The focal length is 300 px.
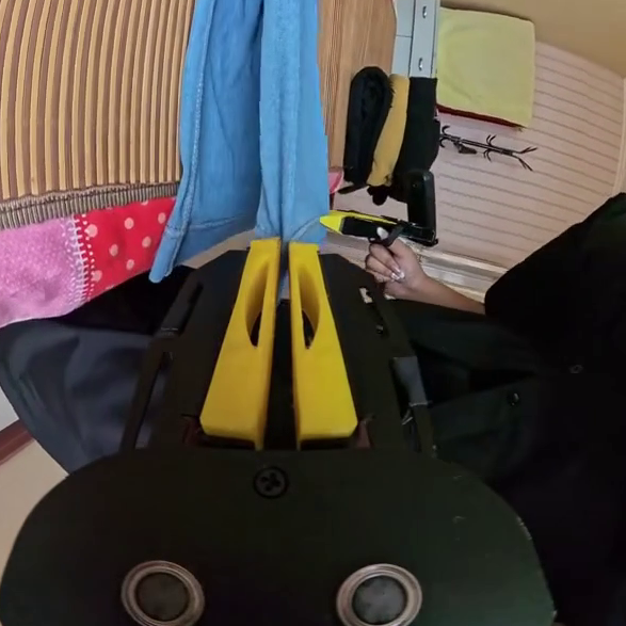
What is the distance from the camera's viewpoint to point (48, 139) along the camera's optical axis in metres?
0.101

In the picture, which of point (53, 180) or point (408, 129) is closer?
point (53, 180)

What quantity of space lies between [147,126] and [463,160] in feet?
10.266

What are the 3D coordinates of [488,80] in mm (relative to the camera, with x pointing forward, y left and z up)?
(1840, -1624, 1901)

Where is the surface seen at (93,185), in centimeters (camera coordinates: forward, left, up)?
(14.3, 13.8, 7.4)

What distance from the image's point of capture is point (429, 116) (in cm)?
71.7

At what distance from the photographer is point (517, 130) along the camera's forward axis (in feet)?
7.194

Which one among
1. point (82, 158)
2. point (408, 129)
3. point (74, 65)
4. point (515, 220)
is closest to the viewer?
point (74, 65)

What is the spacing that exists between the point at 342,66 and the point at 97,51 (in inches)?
25.13

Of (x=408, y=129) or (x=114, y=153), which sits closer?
(x=114, y=153)

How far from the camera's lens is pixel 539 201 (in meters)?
2.526

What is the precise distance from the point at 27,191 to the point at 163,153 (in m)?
0.106

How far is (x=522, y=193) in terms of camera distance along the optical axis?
2.532 meters

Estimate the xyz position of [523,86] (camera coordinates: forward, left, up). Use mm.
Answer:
(1778, -1958, 1844)

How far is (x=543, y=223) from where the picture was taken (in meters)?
2.639

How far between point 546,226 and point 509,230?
18.69 inches

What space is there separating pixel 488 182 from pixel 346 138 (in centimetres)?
261.8

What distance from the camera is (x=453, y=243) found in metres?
2.996

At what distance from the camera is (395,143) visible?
734mm

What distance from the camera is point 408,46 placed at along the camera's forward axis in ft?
5.706

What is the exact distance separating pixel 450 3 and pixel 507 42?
0.615 metres

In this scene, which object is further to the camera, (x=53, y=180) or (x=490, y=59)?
(x=490, y=59)

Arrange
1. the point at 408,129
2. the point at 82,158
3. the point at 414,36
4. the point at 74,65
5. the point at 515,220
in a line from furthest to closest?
the point at 515,220 → the point at 414,36 → the point at 408,129 → the point at 82,158 → the point at 74,65
